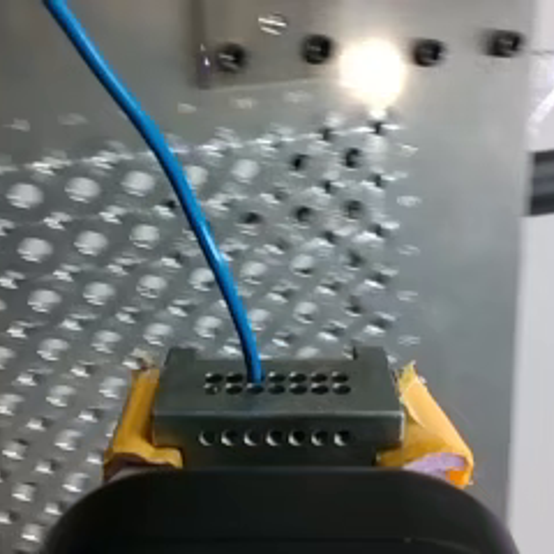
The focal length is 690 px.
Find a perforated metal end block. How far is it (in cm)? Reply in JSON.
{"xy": [319, 416], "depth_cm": 11.1}
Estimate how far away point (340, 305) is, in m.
0.283
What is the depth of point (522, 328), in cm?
33.8
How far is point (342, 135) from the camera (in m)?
0.261
